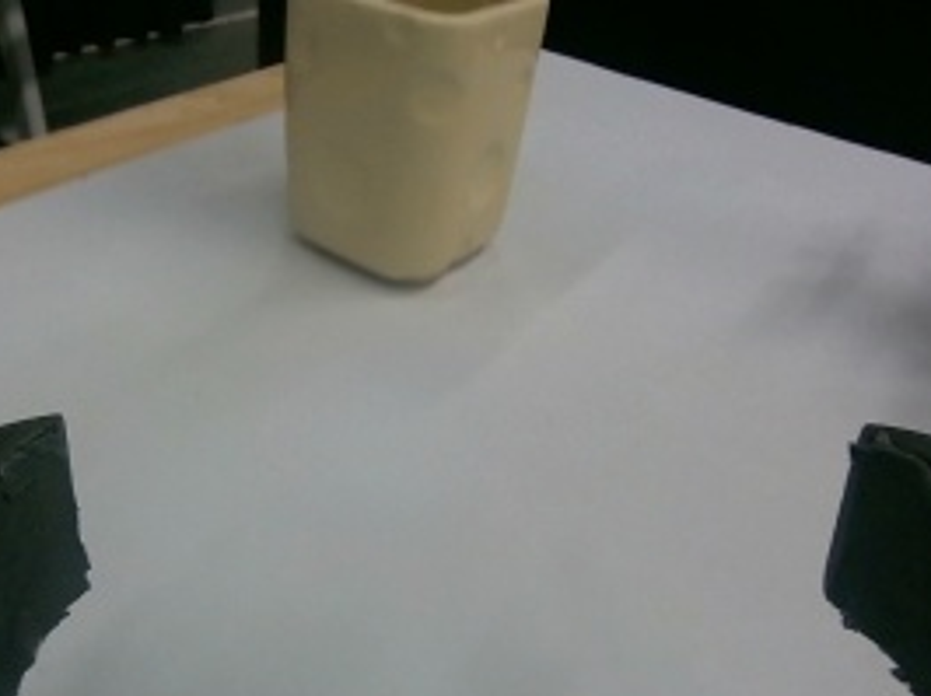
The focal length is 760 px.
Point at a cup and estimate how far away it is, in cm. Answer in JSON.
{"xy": [414, 134], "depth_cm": 28.2}
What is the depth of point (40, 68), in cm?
210.1
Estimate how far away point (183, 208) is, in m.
0.37
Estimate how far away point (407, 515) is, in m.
0.24
